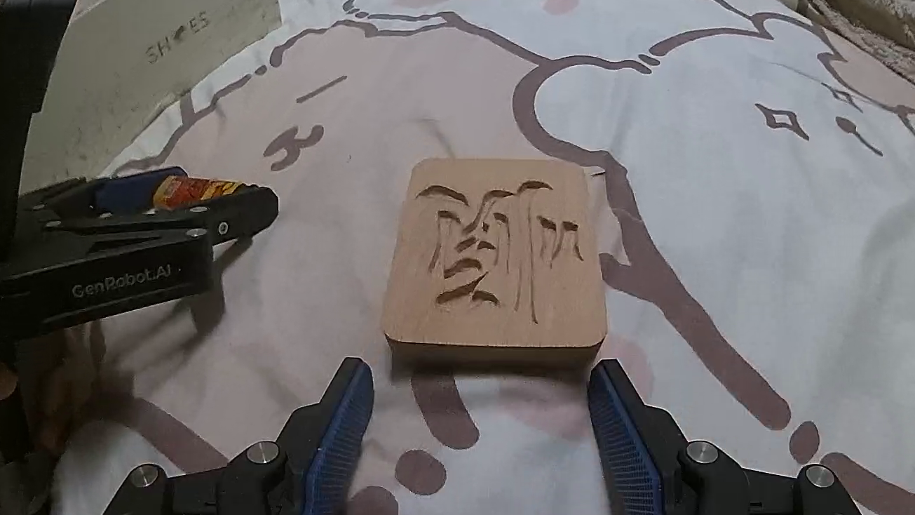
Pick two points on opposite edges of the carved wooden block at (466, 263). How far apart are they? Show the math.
True span: about 6.1 cm
Edges: (391, 260), (600, 270)
Apparent span = sqrt((600 - 391)^2 + (270 - 260)^2) = 209 px
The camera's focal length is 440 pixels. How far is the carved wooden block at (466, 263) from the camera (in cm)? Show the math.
Depth = focal length * true span / apparent span = 440 * 6.1 / 209 = 12.8 cm
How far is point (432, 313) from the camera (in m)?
0.12
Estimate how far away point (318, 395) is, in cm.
11.8
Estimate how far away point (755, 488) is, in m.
0.06
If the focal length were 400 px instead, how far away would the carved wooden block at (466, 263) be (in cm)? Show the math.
Depth = focal length * true span / apparent span = 400 * 6.1 / 209 = 11.7 cm
